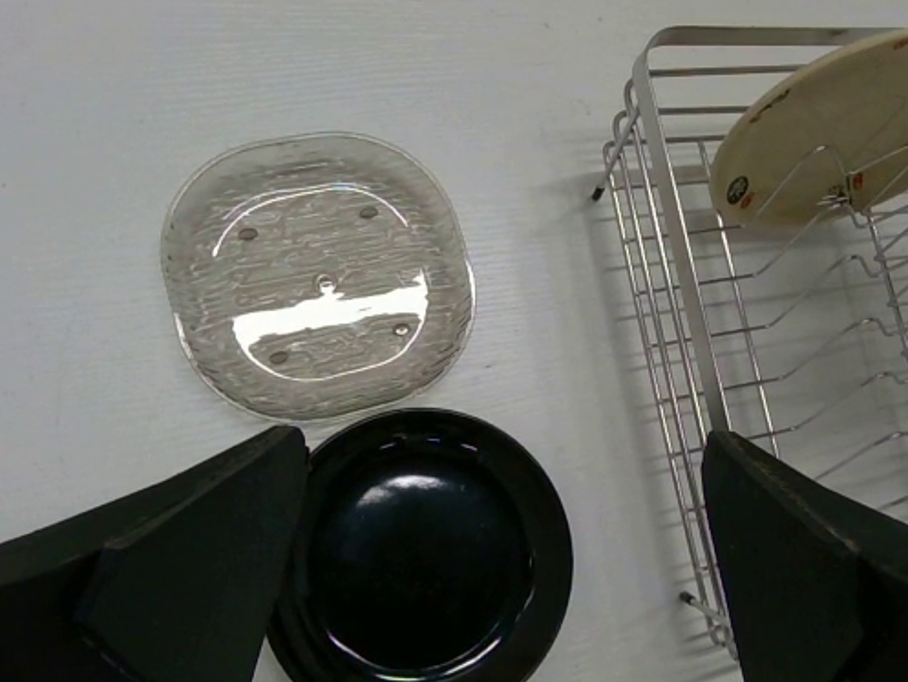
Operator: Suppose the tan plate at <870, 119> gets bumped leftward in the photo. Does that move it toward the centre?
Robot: Yes
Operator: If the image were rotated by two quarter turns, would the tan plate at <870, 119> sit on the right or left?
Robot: Left
